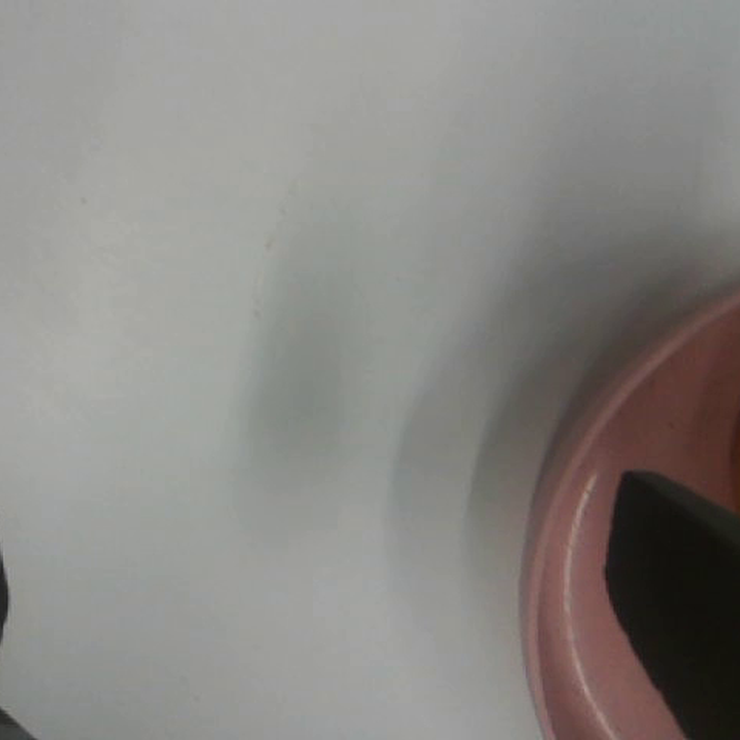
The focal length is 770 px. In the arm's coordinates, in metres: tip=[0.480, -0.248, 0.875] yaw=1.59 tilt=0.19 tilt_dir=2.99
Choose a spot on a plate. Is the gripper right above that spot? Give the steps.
Plate: pixel (660, 387)
Where the gripper would land: (268, 372)
Gap right in the picture ≈ 0.117 m
Gap up in the picture ≈ -0.002 m
Picture right, in the arm's axes = (cos(yaw), sin(yaw)) = (cos(1.59), sin(1.59)) = (-0.019, 1.000)
Picture up, in the arm's axes = (-sin(yaw), cos(yaw)) = (-1.000, -0.019)
Move = gap right × picture right + gap up × picture up = 0.117 × (-0.019, 1.000) + (-0.002) × (-1.000, -0.019) = (0.000, 0.117) m
Goal = tip + move = (0.480, -0.248) + (0.000, 0.117) = (0.480, -0.131) m
Length of the move = √(0.000² + 0.117²) = 0.117 m
Lined up (within 0.02 m)? 0.117 ≥ 0.02, so no
